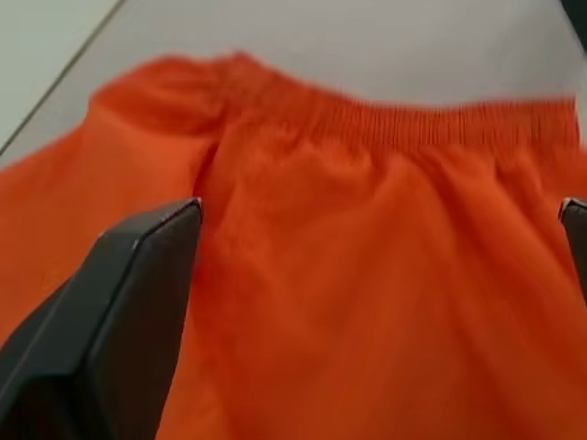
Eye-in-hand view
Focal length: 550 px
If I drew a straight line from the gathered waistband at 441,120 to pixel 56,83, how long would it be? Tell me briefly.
roughly 29.3 centimetres
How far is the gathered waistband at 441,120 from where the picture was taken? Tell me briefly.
Around 26.9 centimetres.
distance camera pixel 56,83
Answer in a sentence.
Its depth is about 41.1 centimetres.
